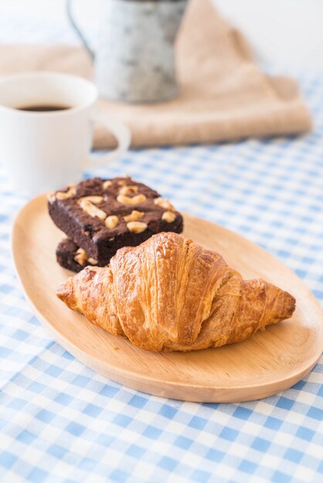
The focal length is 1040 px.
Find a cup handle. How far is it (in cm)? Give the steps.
Position in the image: (117, 134)
Opposite edges: (103, 163), (117, 119)
Span in pixels = sqrt((117 - 103)^2 + (163 - 119)^2) = 46 px
Real span: about 3.9 cm
Distance from the camera = focal length * real span / span in pixels = 1040 * 3.9 / 46 = 88.2 cm
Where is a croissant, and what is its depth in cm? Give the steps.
Position in the image: (175, 297)
Opposite edges: (59, 288), (294, 309)
Span in pixels = sqrt((294 - 59)^2 + (309 - 288)^2) = 236 px
Real span: about 14.4 cm
Distance from the camera = focal length * real span / span in pixels = 1040 * 14.4 / 236 = 63.5 cm
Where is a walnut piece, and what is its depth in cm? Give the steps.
Position in the image: (130, 200)
Opposite edges: (117, 199), (146, 198)
Span in pixels = sqrt((146 - 117)^2 + (199 - 198)^2) = 29 px
Real span: about 2.0 cm
Distance from the camera = focal length * real span / span in pixels = 1040 * 2.0 / 29 = 71.7 cm
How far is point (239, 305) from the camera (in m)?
0.637
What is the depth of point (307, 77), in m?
1.151
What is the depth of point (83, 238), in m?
0.696
